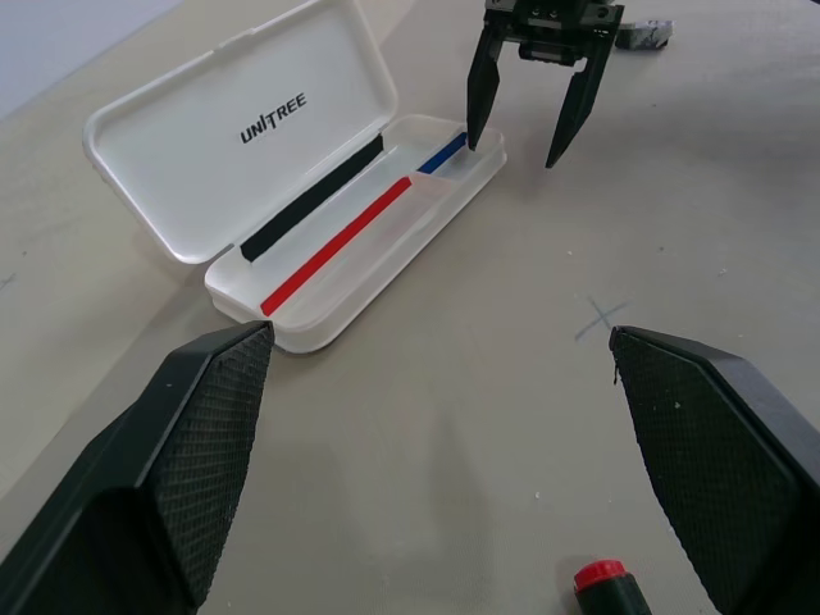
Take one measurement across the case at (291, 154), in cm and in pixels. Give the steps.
Actual span ≈ 15.1 cm
Opposite edges: (196, 59), (404, 266)
Span in the image = sqrt((404 - 196)^2 + (266 - 59)^2) = 293 px
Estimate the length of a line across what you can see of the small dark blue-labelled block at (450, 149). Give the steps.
Actual span ≈ 3.9 cm
Opposite edges: (424, 172), (467, 135)
Span in the image = sqrt((467 - 424)^2 + (172 - 135)^2) = 57 px
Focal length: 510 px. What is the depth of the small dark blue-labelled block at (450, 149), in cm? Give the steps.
Distance = focal length * actual span / span in the image = 510 * 3.9 / 57 = 34.9 cm
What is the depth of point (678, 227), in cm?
25.2
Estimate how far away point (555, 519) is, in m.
0.17
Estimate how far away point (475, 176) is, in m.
0.30
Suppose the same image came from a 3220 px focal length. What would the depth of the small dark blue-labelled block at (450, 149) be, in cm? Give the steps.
Distance = focal length * actual span / span in the image = 3220 * 3.9 / 57 = 220.3 cm
